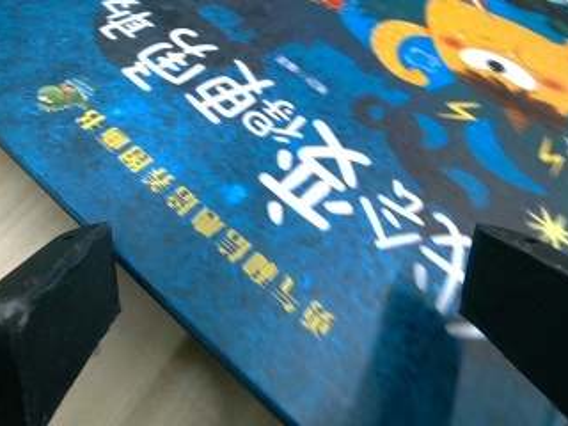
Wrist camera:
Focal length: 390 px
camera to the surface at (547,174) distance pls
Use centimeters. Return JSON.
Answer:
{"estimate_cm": 14.8}
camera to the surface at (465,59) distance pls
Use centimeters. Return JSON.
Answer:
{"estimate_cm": 18.5}
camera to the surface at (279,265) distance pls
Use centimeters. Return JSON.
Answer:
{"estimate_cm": 9.7}
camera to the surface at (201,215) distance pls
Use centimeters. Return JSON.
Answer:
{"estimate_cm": 10.0}
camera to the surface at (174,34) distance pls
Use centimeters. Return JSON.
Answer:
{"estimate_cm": 15.3}
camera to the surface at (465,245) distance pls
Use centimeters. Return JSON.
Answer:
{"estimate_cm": 11.4}
